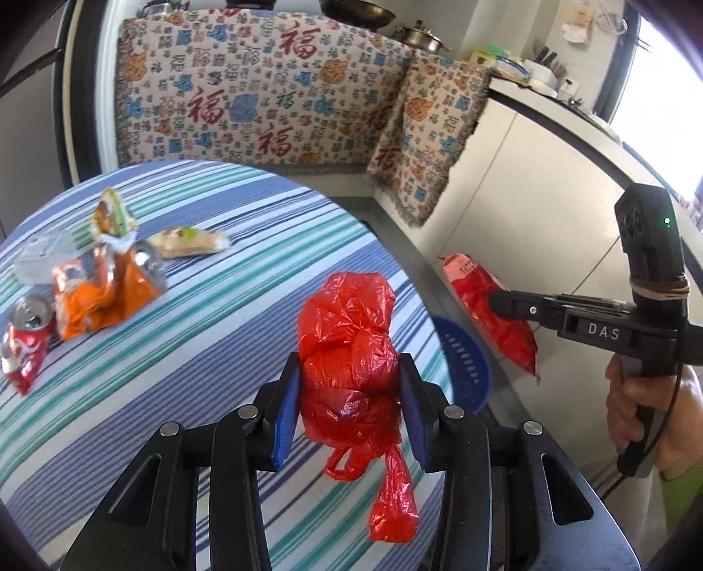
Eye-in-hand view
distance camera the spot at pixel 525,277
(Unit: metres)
0.621 metres
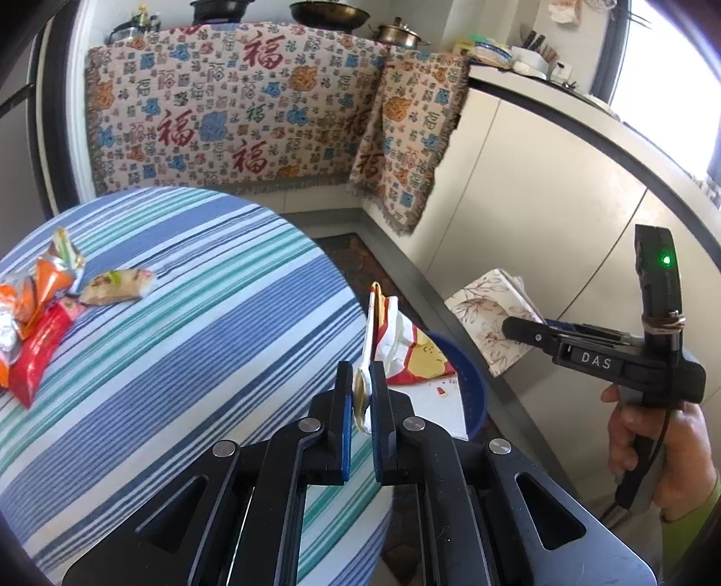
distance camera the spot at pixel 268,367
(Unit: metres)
0.213 metres
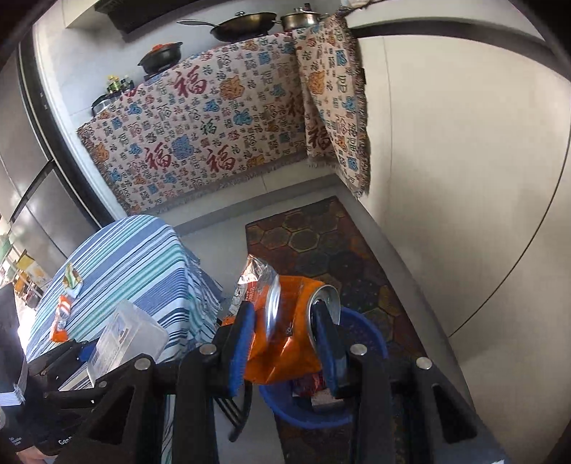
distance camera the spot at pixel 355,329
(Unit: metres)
0.408 metres
